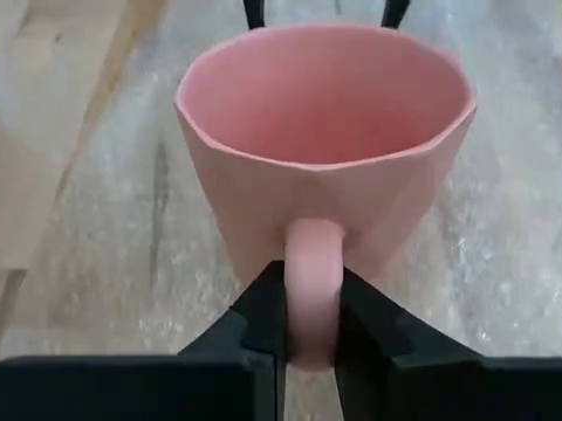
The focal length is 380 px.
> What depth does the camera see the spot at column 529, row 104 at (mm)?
Looks like 251mm.
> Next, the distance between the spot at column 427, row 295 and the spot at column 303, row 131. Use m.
~0.101m
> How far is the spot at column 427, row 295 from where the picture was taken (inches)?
Estimated at 7.4in.
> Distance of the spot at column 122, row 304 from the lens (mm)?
It's 191mm away.
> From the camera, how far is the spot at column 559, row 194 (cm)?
21.5cm from the camera.
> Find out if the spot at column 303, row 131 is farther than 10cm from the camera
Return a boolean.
True
